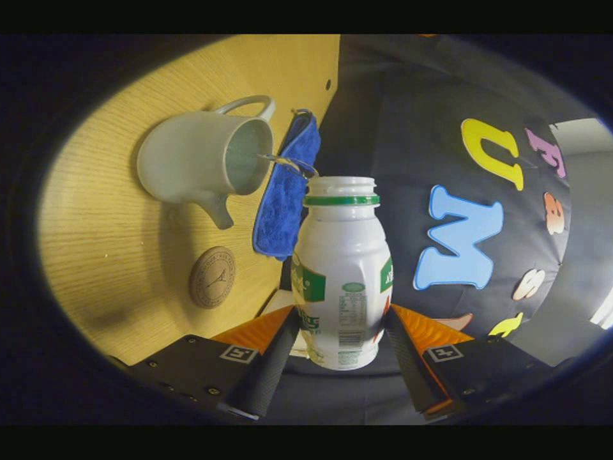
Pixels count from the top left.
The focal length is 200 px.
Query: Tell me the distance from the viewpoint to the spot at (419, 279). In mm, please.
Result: roughly 481 millimetres
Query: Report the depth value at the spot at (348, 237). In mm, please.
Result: roughly 97 millimetres
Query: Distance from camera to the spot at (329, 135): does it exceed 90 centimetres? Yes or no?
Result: no
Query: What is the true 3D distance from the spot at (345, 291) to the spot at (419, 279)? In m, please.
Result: roughly 0.510 metres
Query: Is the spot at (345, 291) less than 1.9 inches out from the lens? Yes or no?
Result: no
